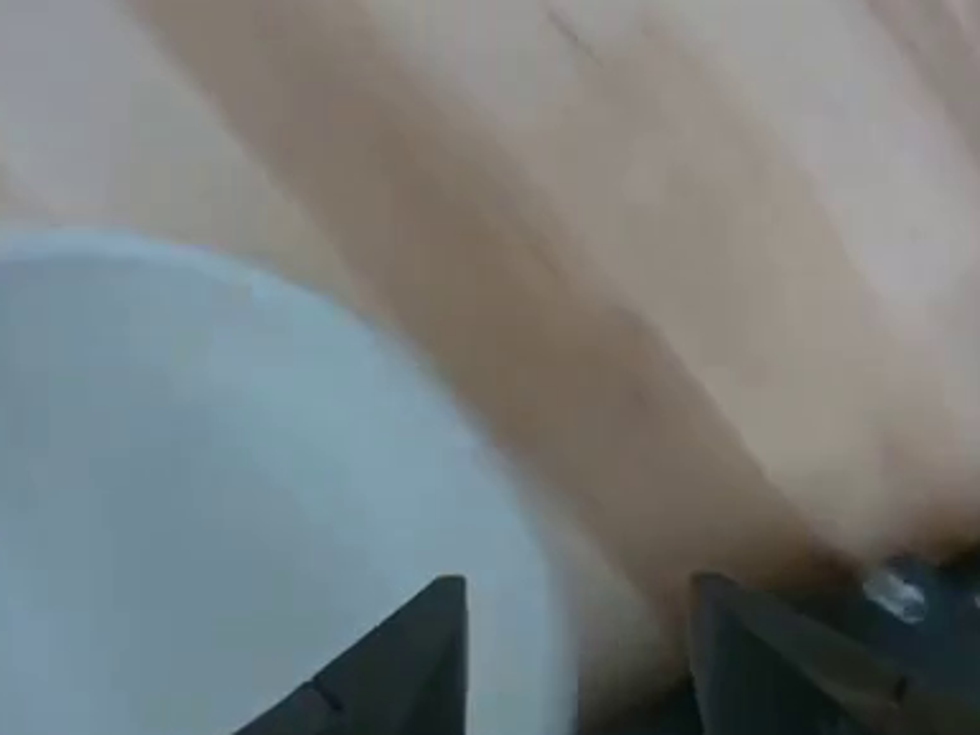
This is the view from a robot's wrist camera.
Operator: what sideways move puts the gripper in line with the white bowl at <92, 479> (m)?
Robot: I'd say 0.110 metres to the left.
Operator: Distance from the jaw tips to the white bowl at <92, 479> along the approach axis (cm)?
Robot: It's 9.1 centimetres.
